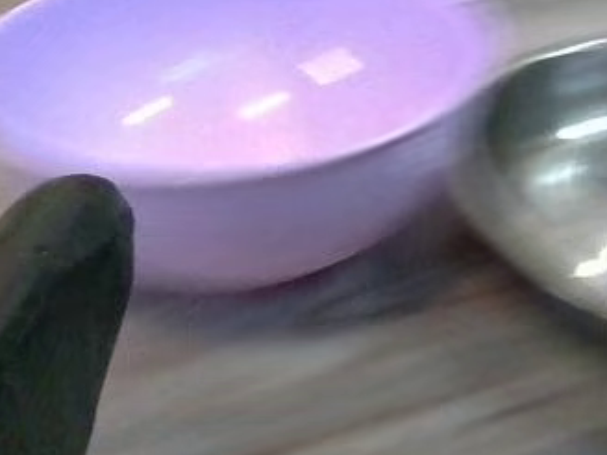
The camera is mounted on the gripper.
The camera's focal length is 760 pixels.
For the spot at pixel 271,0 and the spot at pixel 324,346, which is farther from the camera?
The spot at pixel 271,0 is the farther one.
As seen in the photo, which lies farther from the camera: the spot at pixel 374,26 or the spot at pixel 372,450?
The spot at pixel 374,26, by depth.
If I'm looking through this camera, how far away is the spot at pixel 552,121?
Its depth is about 23.5 centimetres.
